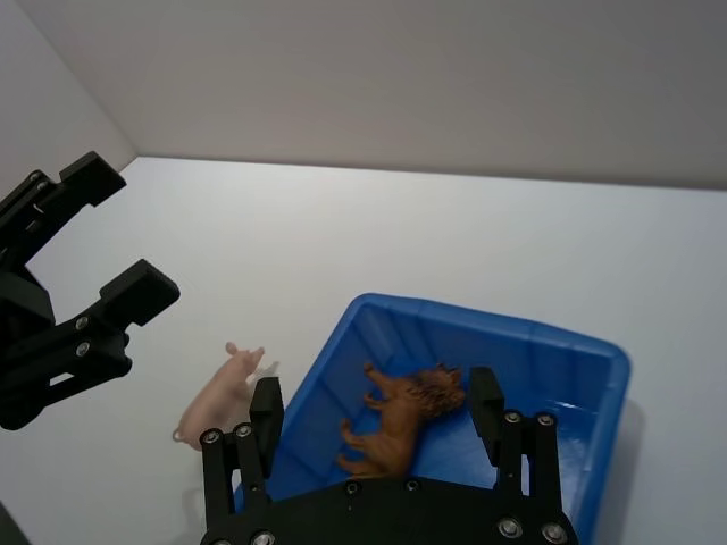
1. In the actual world, the brown doll located at (399, 420) is how far from the spot at pixel (65, 116)? Tell me briefly.
I get 77.0 cm.
2. The brown doll located at (399, 420): less than 12 cm from camera? Write 1 for yes and 0 for no.
0
3. The spot at pixel (676, 58) from the spot at pixel (120, 139), distance? Tell me briefly.
83.9 cm or so.
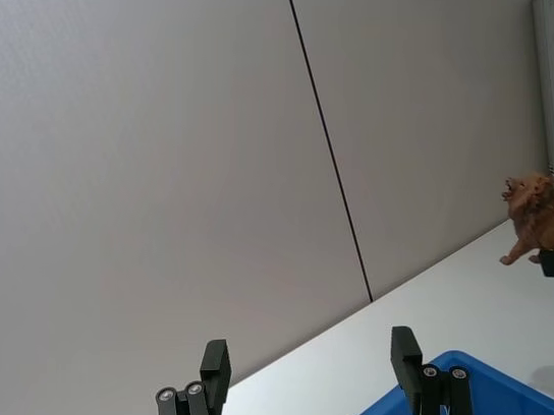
4. In the actual world, the brown doll located at (540, 223) is how far from the wall located at (153, 177)? Tell me briefly.
I get 37.5 cm.
5. The wall located at (153, 177): less than 30 cm from camera? Write 1 for yes and 0 for no.
0
6. The box located at (479, 396) from the spot at pixel (38, 278), distance? Tell me briefly.
43.9 cm or so.
